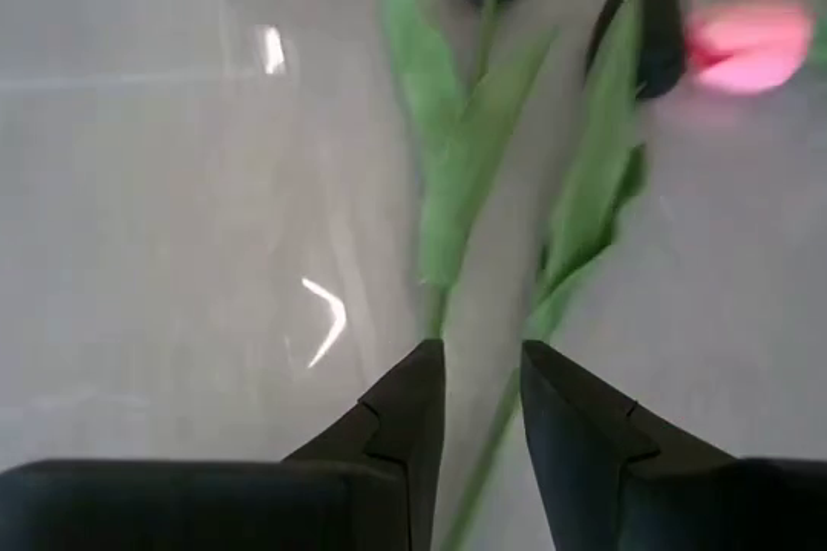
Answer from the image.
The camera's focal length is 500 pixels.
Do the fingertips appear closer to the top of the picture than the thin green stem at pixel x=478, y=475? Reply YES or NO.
YES.
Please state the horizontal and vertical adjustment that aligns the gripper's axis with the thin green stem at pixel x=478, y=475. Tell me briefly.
It's 0.1 centimeters left and 3.7 centimeters down.
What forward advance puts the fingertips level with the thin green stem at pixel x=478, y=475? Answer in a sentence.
Only counting the approach direction, the thin green stem at pixel x=478, y=475 is forward of the fingertip plane by 0.8 centimeters.
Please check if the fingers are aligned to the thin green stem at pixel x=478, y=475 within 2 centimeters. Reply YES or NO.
NO
